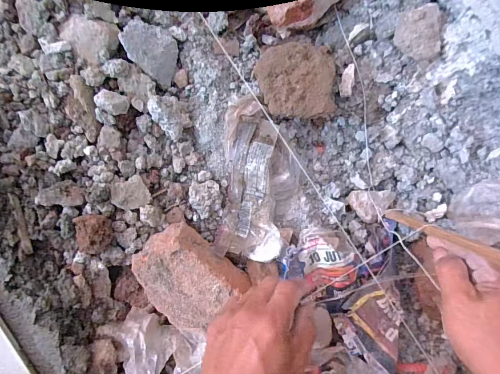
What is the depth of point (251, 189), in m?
0.347
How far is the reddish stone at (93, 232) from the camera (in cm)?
33.5
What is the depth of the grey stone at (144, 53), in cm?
35.1
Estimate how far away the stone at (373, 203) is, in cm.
40.9
